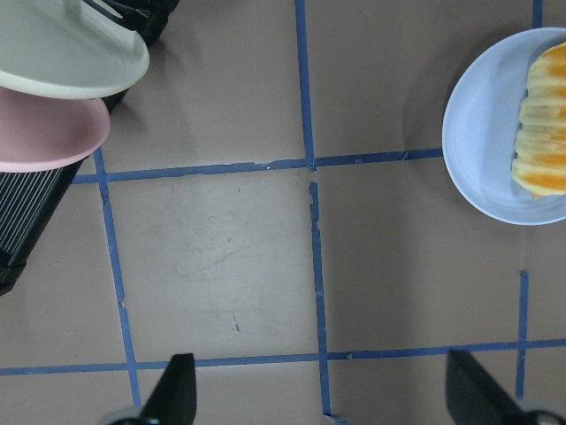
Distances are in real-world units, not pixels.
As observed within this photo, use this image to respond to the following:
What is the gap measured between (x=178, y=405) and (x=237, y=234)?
36.2cm

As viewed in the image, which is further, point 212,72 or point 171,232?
point 171,232

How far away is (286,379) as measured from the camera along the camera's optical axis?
20.41 inches

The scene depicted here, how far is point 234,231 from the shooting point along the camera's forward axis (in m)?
0.48

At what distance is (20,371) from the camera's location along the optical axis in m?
0.53

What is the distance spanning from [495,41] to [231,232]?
35.6 centimetres

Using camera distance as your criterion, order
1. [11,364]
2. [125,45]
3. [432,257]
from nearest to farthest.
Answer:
[125,45] < [432,257] < [11,364]

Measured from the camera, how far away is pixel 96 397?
20.96 inches

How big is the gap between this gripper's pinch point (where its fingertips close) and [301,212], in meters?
0.32

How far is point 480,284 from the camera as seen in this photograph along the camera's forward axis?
0.49 meters

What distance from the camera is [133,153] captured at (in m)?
0.47

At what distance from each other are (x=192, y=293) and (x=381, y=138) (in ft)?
0.95

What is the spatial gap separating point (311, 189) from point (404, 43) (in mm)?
185

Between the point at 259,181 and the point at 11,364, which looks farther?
the point at 11,364

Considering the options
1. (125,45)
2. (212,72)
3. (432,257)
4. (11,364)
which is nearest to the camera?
(125,45)

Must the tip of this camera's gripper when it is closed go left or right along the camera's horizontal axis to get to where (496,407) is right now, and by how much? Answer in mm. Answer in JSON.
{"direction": "right", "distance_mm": 44}

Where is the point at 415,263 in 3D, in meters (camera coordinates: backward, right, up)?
(-0.484, 0.153, -0.058)

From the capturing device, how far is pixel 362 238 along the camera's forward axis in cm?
48.0

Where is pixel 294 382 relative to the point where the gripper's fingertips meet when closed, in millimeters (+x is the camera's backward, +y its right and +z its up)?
(-359, -2, -155)

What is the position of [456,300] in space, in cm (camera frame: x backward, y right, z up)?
(-49.1, 20.5, -10.3)

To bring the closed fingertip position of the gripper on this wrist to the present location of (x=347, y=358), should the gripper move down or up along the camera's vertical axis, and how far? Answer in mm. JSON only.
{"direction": "down", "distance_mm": 121}

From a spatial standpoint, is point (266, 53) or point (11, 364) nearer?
point (266, 53)

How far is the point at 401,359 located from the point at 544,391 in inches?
7.27

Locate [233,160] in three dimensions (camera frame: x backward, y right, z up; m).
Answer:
(-0.467, -0.060, 0.061)

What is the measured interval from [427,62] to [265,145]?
19.6 centimetres

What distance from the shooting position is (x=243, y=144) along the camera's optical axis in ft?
1.52

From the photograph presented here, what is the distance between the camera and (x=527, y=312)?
491 millimetres
